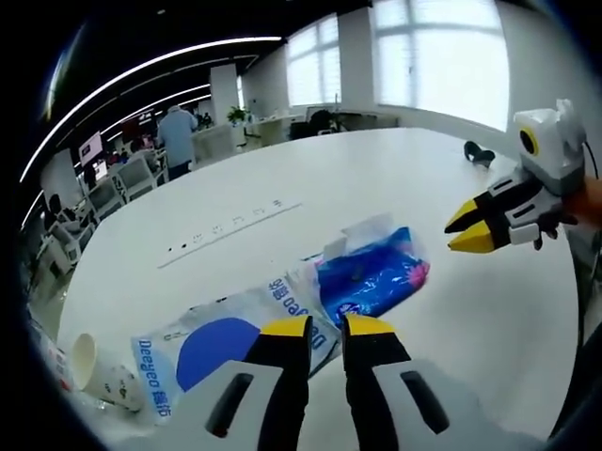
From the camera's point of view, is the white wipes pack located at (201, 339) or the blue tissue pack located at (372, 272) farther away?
The blue tissue pack.
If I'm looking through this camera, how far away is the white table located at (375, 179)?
Around 45.6 cm.
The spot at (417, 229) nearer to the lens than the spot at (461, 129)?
Yes.
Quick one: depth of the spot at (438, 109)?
Around 157.9 cm.
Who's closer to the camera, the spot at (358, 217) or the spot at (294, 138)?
The spot at (358, 217).
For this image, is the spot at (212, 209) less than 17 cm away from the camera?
No.
